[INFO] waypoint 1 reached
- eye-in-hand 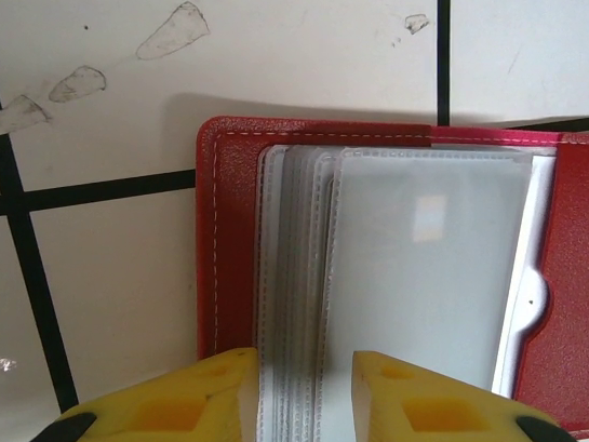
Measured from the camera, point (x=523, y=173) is 10.0 cm away.
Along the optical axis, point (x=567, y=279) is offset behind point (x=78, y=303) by 3.9 cm.
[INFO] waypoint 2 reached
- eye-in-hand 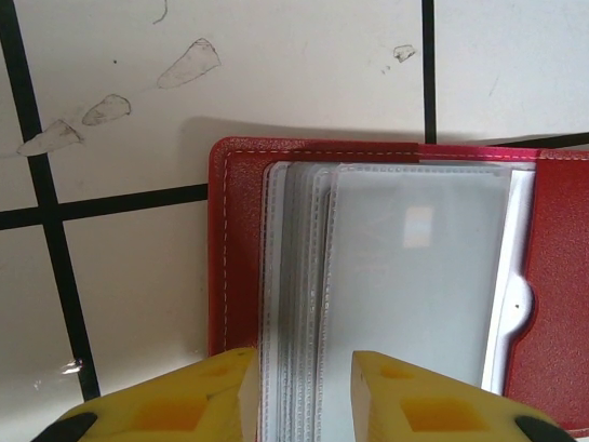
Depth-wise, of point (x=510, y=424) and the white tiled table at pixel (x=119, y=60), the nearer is point (x=510, y=424).
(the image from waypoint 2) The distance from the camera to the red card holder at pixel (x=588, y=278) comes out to 14.3 cm.
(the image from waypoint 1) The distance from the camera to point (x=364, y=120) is 10.3 cm.
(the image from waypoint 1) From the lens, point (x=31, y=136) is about 8.1 cm away.
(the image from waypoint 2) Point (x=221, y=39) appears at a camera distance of 9.8 cm.
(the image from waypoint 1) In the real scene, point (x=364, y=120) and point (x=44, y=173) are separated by 7.0 cm, point to point.
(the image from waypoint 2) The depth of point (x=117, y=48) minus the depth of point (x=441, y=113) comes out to -3.0 cm.
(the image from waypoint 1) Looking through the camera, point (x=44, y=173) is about 8.3 cm away.
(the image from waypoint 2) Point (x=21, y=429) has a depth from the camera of 10.1 cm.
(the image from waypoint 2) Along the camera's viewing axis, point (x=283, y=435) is 11.7 cm out.
